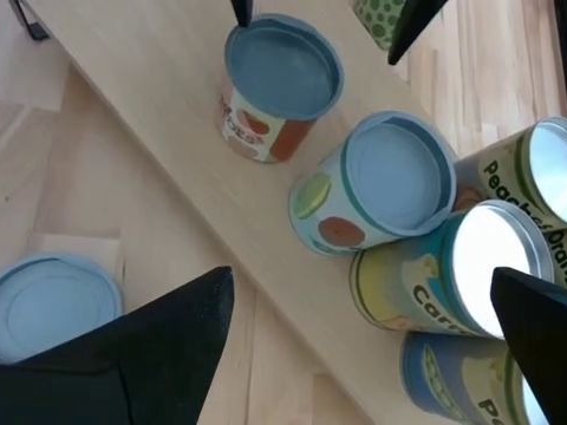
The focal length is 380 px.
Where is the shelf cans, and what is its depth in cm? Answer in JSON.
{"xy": [401, 177], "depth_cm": 19.9}
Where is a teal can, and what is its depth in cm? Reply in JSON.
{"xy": [45, 308], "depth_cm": 19.8}
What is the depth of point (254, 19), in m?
0.20
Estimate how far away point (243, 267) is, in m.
0.23
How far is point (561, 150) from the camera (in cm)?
23.2
